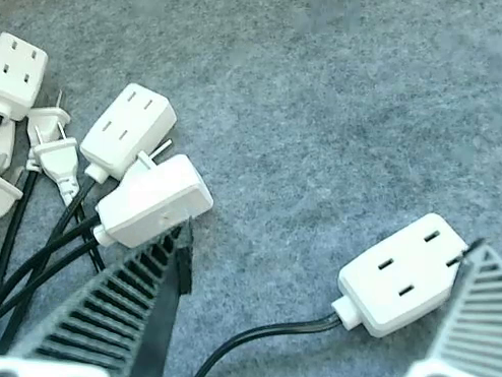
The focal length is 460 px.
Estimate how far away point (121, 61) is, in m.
0.316
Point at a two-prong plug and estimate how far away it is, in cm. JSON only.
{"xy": [56, 156], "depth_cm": 26.7}
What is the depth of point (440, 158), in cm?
24.2
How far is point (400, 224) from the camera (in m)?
0.226
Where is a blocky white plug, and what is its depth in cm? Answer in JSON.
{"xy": [154, 200], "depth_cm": 21.6}
